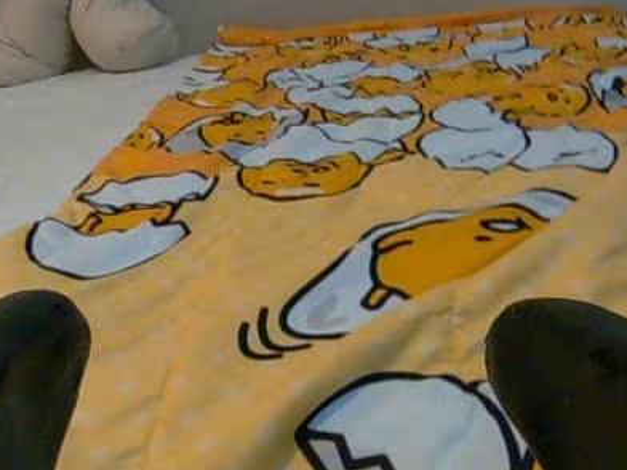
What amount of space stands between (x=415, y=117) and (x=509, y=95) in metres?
0.140

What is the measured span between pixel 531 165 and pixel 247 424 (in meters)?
0.407

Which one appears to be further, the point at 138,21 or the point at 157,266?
the point at 138,21

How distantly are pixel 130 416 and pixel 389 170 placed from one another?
1.260 ft

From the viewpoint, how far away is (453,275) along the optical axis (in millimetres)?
440

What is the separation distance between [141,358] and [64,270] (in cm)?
13.6

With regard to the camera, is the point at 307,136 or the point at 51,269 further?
the point at 307,136

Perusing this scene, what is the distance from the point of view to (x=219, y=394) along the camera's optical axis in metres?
0.341

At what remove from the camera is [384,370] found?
355 mm

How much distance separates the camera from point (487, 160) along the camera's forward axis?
25.38 inches

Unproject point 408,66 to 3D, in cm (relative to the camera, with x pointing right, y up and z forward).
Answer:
(14.6, 26.3, 104.9)

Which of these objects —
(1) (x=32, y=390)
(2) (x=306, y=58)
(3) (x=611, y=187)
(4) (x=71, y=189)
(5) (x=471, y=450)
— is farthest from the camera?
(2) (x=306, y=58)

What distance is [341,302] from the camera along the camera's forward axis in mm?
416

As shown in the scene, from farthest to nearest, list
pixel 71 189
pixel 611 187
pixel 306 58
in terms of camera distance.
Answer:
1. pixel 306 58
2. pixel 71 189
3. pixel 611 187

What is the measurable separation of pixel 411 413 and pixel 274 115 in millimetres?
591

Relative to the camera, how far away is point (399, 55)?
44.69 inches

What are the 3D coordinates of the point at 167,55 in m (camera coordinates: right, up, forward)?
(-0.296, 0.361, 1.294)

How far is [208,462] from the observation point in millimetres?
305

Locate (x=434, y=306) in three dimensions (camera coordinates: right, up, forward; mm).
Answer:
(71, -43, 395)

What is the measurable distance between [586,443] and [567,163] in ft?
1.871

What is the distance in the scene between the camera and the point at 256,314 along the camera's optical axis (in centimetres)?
40.7

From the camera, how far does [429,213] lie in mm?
535

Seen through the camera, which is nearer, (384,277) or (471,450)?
(471,450)
